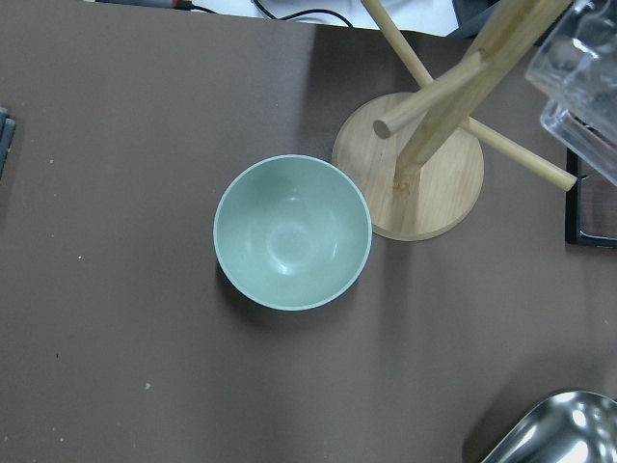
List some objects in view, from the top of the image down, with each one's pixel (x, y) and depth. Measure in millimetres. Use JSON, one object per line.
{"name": "wooden mug rack", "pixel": [415, 159], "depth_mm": 386}
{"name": "light green bowl", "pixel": [292, 232], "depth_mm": 423}

